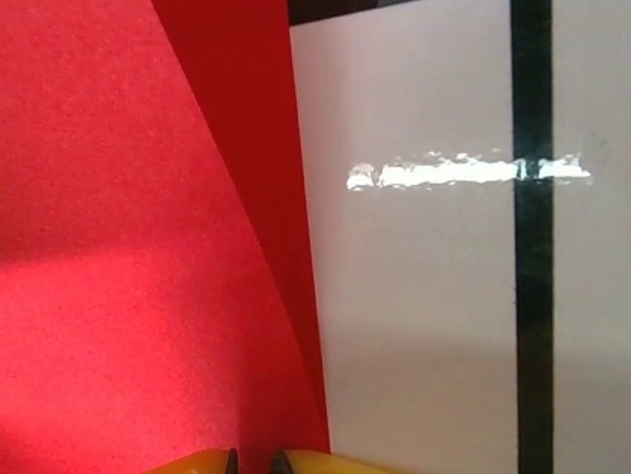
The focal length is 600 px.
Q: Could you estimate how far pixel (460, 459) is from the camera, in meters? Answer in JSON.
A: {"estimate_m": 0.077}
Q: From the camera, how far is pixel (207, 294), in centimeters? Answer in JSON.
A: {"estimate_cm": 8.7}
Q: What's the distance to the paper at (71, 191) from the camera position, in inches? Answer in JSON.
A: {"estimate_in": 3.7}
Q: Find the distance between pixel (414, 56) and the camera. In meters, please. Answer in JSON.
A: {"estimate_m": 0.069}
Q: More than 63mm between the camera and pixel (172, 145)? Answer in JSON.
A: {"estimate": true}
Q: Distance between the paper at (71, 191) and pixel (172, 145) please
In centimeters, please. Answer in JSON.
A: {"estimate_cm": 2.3}
